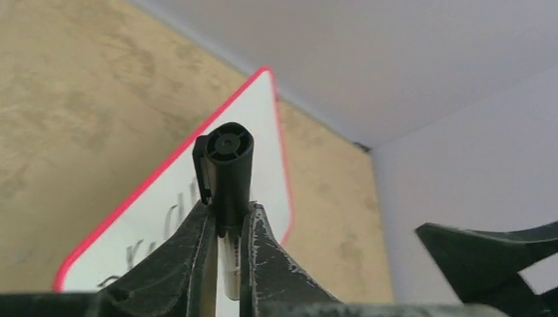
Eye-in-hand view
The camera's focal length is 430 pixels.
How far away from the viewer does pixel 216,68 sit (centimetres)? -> In this image, the depth of pixel 216,68 is roughly 82.1 centimetres.
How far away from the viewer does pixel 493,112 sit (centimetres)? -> In this image, the depth of pixel 493,112 is roughly 99.2 centimetres.
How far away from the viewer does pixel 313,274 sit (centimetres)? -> In this image, the depth of pixel 313,274 is roughly 80.9 centimetres.
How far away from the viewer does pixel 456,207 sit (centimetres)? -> In this image, the depth of pixel 456,207 is roughly 97.8 centimetres.
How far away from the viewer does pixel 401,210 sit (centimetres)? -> In this image, the depth of pixel 401,210 is roughly 107.1 centimetres.
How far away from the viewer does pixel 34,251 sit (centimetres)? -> In this image, the depth of pixel 34,251 is roughly 46.3 centimetres.
